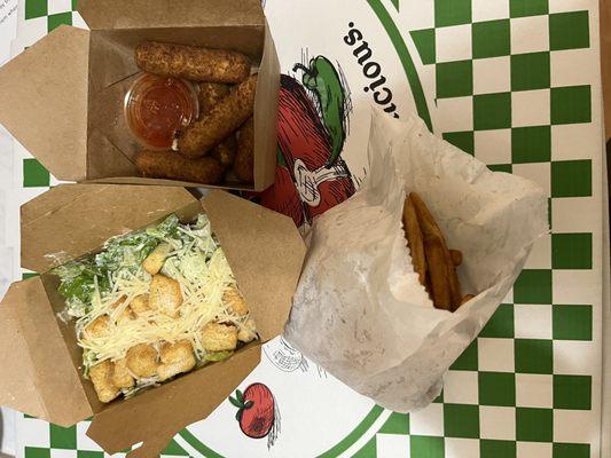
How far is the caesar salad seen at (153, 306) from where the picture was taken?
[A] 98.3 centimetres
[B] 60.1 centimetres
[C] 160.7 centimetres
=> [B]
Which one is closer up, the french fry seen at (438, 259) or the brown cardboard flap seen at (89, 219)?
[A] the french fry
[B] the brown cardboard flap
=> [A]
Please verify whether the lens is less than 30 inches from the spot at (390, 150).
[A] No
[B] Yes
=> [B]
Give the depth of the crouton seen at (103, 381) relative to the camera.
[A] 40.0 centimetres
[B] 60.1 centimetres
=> [B]
